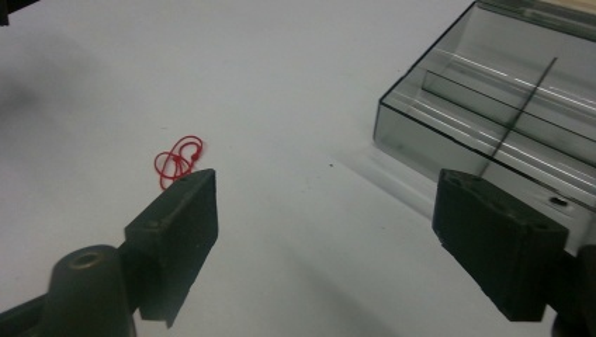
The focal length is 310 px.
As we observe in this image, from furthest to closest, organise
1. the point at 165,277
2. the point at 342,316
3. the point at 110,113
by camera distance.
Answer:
the point at 110,113
the point at 342,316
the point at 165,277

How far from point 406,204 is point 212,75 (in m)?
0.181

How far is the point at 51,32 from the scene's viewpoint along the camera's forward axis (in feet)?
0.993

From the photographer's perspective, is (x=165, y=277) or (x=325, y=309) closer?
(x=165, y=277)

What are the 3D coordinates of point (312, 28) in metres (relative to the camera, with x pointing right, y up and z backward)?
(0.015, 0.128, -0.277)

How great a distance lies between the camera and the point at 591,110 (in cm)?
20.1

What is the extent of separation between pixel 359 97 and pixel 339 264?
12.4 centimetres

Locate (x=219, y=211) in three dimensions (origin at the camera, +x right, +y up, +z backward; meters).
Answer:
(-0.045, -0.025, -0.180)

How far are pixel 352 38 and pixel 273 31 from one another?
7.2 centimetres

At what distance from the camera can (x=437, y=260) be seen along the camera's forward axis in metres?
0.156

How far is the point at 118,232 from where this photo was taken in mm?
177

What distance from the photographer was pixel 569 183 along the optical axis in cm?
17.3

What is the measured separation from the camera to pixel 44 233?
180mm

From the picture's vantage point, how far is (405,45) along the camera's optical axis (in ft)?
0.836

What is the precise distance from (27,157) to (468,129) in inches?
11.95

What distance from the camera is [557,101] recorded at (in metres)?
0.207

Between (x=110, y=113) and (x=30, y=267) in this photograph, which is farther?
(x=110, y=113)

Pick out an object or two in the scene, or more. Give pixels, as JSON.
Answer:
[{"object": "clear-walled box", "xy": [506, 98]}, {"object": "bands", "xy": [176, 162]}]
